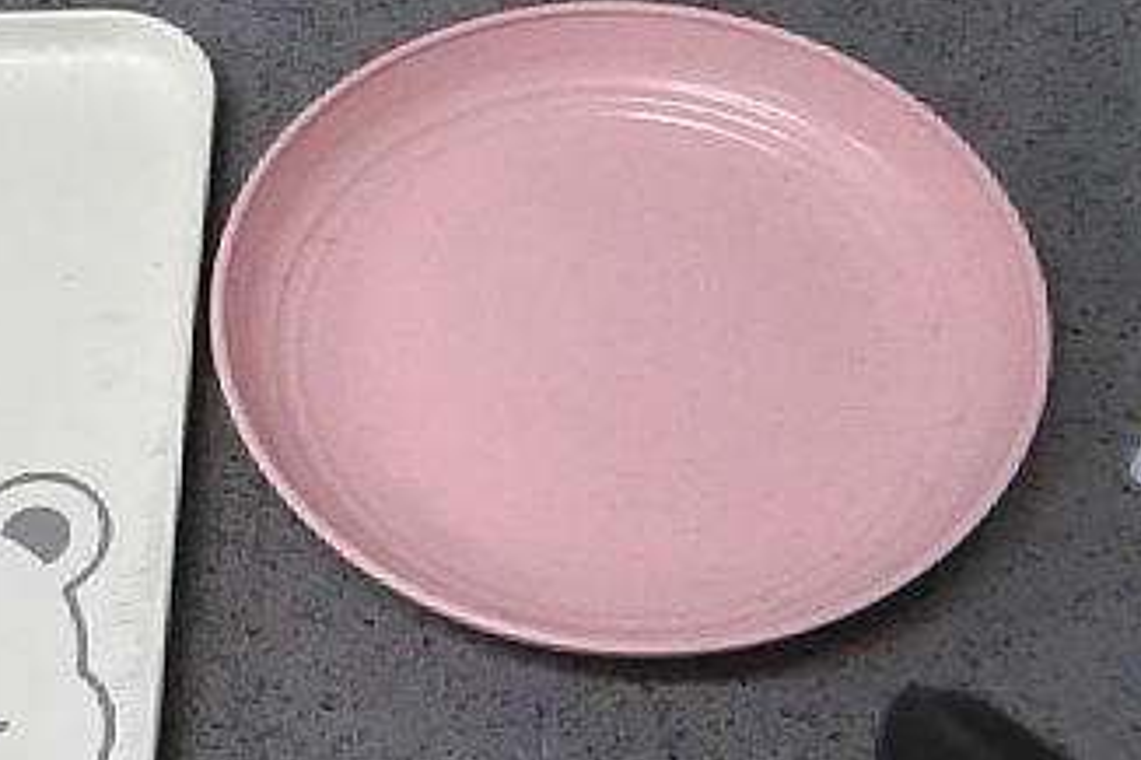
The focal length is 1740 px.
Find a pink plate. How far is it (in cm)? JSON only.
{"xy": [635, 323], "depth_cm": 44.4}
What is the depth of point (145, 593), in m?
0.405
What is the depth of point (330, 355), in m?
0.440
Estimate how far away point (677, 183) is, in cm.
46.8
